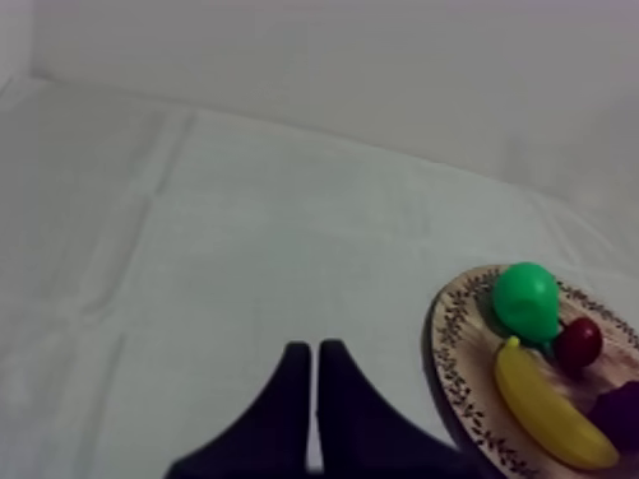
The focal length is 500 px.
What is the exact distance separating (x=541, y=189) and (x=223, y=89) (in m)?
0.531

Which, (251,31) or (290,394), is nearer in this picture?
(290,394)

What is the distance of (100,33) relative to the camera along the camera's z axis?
23.25 inches

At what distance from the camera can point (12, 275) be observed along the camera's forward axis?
1.090 feet

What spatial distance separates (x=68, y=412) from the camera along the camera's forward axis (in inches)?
10.35

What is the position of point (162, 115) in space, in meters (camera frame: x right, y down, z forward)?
(-0.204, -0.163, 0.607)

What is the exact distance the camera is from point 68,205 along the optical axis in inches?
16.41

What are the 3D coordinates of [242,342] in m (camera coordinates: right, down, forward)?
(-0.056, 0.075, 0.354)

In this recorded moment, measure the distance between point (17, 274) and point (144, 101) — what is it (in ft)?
1.196

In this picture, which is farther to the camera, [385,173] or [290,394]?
[385,173]

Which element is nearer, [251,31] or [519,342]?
[519,342]

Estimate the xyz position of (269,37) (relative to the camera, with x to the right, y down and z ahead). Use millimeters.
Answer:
(-65, -270, 618)

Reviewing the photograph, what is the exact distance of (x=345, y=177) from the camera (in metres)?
0.601

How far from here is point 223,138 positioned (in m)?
0.602

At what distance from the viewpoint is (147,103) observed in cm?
62.4

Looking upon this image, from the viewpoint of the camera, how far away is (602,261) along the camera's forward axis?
64.3 centimetres

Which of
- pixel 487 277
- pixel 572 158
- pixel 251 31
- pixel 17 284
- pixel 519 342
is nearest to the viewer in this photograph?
pixel 17 284

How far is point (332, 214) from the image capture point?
52.6 cm

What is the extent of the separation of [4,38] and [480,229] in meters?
0.664

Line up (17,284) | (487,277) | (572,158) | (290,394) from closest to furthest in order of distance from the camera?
(290,394) < (17,284) < (487,277) < (572,158)

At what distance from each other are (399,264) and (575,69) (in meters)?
0.464

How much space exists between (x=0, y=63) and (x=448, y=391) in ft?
2.099

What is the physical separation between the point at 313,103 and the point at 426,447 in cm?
64.3
